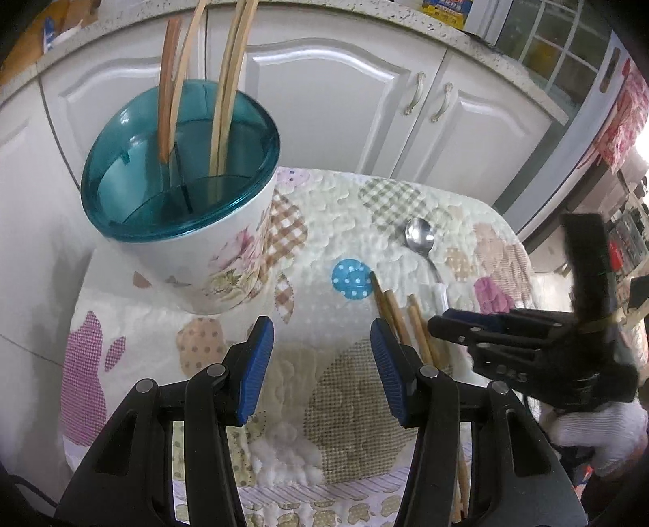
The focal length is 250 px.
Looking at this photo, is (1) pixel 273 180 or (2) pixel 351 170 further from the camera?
(2) pixel 351 170

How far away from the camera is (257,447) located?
13.7cm

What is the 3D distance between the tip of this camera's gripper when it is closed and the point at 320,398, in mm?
73

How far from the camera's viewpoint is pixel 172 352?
162 millimetres

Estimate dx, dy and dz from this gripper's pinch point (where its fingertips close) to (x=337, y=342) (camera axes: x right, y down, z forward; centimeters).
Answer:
(1.3, 2.7, 6.3)

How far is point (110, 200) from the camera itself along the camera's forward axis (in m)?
0.10

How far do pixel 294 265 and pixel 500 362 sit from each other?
0.18 m

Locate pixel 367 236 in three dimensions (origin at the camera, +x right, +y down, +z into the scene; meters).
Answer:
(0.049, -0.029, 0.258)

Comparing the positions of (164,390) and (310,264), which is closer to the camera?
(164,390)

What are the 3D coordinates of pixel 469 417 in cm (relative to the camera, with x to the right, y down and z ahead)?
(5.2, 5.3, 6.3)

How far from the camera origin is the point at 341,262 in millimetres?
235

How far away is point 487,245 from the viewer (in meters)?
0.29

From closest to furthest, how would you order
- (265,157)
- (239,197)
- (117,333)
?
1. (239,197)
2. (265,157)
3. (117,333)

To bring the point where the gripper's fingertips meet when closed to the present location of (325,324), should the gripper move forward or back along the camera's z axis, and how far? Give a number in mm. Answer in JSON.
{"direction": "forward", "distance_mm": 70}

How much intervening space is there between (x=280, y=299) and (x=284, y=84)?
0.41m

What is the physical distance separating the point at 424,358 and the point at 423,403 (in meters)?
0.14

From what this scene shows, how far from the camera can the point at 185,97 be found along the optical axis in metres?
0.13

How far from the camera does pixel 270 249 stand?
229 mm

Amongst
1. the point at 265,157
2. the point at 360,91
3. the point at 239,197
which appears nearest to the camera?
the point at 239,197

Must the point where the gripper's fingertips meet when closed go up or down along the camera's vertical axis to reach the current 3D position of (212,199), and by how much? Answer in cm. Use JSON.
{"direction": "up", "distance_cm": 7.3}

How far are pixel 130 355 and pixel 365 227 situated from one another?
0.26 metres

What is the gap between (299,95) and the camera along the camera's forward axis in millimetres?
401

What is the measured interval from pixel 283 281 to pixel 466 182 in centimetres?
68.9

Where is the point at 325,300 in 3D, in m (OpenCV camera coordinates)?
(0.004, 0.030, 0.211)

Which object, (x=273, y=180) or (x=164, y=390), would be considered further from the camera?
(x=273, y=180)

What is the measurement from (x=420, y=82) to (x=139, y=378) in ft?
2.01

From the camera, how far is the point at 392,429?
15.9 centimetres
